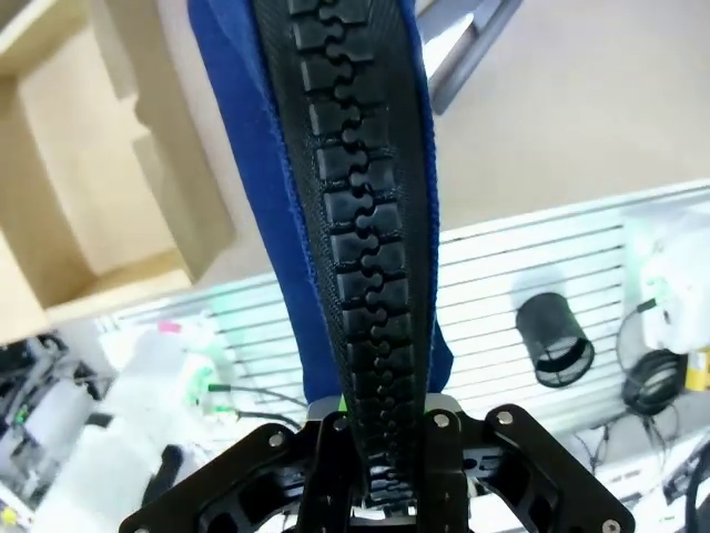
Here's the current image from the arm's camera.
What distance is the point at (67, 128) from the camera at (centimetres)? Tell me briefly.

The point at (67, 128) has a depth from the camera of 28 cm.

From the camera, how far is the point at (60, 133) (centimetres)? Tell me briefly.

The depth of the point at (60, 133) is 29 cm.

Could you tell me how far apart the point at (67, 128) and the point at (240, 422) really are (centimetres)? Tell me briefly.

The estimated distance from the point at (240, 422) to the point at (67, 128) is 54 cm.

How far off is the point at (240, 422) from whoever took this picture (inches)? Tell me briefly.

Measured from the camera, the point at (240, 422) is 26 in away.

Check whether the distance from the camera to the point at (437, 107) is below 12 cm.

No

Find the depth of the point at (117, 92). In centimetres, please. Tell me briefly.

The point at (117, 92) sits 20 cm from the camera.

